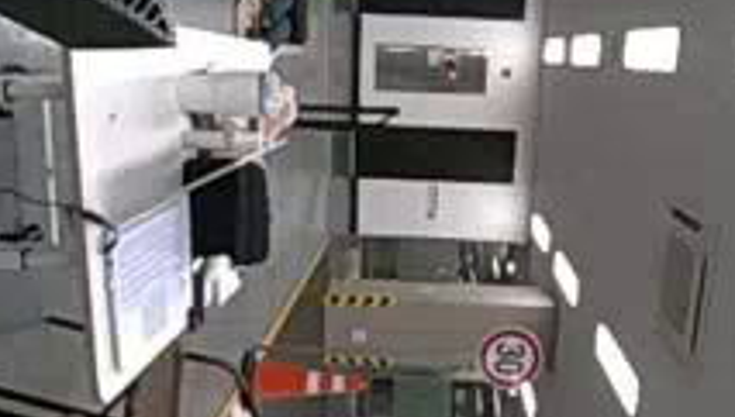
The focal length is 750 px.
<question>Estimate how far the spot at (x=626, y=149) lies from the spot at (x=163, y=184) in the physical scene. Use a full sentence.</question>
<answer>The spot at (x=163, y=184) and the spot at (x=626, y=149) are 4.57 metres apart.</answer>
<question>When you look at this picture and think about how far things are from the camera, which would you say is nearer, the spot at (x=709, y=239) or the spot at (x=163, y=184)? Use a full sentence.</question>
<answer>Between the spot at (x=709, y=239) and the spot at (x=163, y=184), the lens is nearest to the spot at (x=163, y=184).</answer>
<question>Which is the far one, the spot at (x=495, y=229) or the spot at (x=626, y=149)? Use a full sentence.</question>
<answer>Comparing the spot at (x=626, y=149) and the spot at (x=495, y=229), the more distant object is the spot at (x=495, y=229).</answer>
